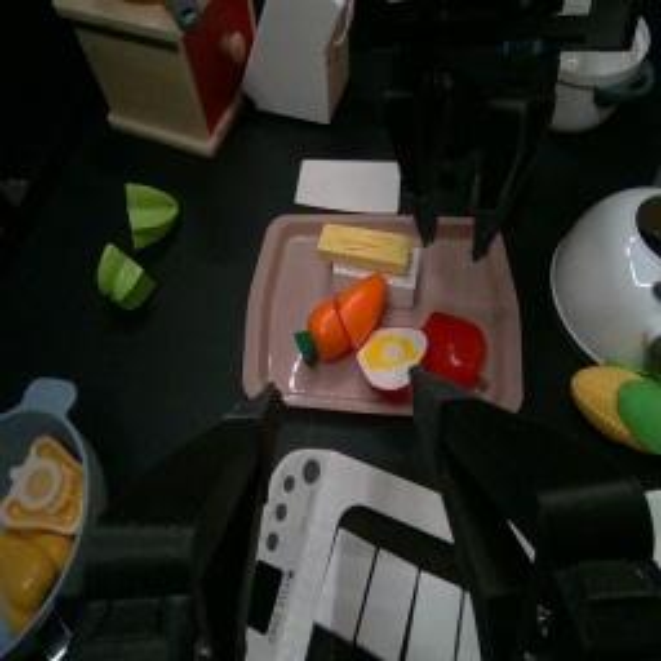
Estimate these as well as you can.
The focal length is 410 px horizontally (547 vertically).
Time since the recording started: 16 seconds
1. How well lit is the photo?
The photo is rather dim, with dark areas around the edges.
2. Tell me if the toy carrot @ (344, 321) is beyond 0.75 m from the camera. (yes/no)
no
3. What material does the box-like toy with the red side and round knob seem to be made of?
Wood
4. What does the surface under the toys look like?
It is a plain, very dark, nearly black surface.
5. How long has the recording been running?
16 seconds
6. what is distance between the spot at pixel (83, 259) and the white keyboard-like toy @ (336, 556)
Use metres.
0.374 m
